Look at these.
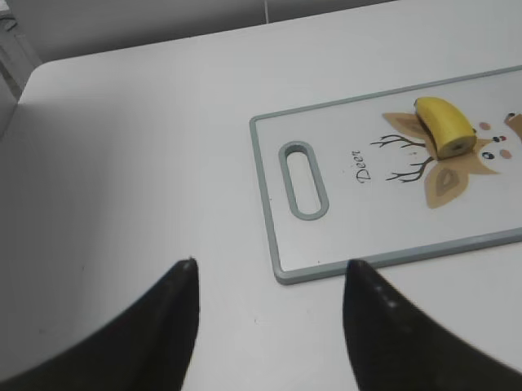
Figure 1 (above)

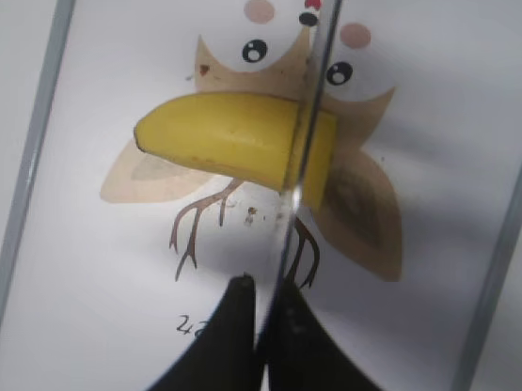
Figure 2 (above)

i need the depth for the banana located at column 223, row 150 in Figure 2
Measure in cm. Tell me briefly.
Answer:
Roughly 18.0 cm.
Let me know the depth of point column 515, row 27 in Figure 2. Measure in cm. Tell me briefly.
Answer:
Depth: 19.8 cm.
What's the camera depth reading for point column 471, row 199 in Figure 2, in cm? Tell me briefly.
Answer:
About 20.4 cm.
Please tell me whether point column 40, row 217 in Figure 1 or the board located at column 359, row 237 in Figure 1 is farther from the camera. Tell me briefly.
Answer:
That's point column 40, row 217 in Figure 1.
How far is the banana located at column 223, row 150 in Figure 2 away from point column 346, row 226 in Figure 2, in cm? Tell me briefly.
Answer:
Estimated: 6.6 cm.
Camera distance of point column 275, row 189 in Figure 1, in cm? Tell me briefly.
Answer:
About 41.7 cm from the camera.
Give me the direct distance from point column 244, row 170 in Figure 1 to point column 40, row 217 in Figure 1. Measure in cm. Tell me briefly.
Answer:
Roughly 22.6 cm.
